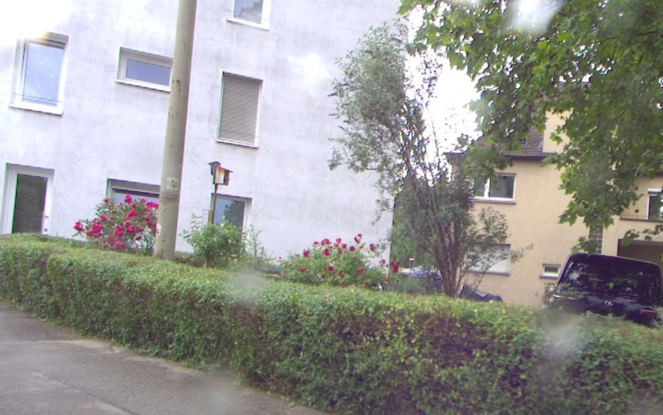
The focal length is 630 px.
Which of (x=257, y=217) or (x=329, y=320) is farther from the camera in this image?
(x=257, y=217)

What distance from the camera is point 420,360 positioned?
183 inches

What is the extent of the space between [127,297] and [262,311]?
98.7 inches

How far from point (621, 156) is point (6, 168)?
12207 millimetres

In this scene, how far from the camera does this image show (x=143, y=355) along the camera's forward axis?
769 cm

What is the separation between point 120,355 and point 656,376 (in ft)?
19.7

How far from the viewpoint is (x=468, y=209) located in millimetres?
7816

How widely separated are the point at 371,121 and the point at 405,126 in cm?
47

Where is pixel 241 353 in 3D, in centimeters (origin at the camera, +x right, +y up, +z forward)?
(-87, -138, 633)

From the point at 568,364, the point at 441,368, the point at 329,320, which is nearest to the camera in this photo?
the point at 568,364

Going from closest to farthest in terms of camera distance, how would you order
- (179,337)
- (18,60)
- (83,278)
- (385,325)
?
(385,325), (179,337), (83,278), (18,60)

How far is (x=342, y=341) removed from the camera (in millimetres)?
5326

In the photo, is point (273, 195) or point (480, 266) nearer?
point (480, 266)

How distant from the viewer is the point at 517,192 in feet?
87.2

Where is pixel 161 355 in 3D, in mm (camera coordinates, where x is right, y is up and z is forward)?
(-1927, -1659, 7574)

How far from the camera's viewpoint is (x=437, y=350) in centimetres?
462

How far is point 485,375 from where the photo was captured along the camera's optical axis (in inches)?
166

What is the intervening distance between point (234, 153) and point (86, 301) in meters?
7.16

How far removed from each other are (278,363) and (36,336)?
3.86 metres

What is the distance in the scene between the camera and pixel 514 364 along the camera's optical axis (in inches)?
162

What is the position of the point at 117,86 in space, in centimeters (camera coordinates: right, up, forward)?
(-449, 244, 1502)

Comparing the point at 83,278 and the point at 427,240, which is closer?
the point at 427,240

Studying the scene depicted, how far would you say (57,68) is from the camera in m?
15.3
